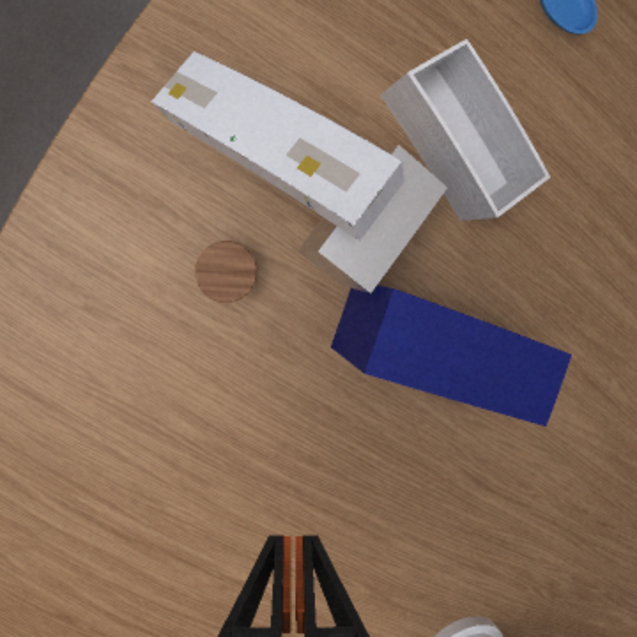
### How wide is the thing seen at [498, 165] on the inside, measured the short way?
Around 5 centimetres

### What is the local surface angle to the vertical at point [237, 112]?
Around 61 degrees

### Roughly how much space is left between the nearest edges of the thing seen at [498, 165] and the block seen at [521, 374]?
Around 8 centimetres

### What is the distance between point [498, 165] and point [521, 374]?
Around 19 centimetres

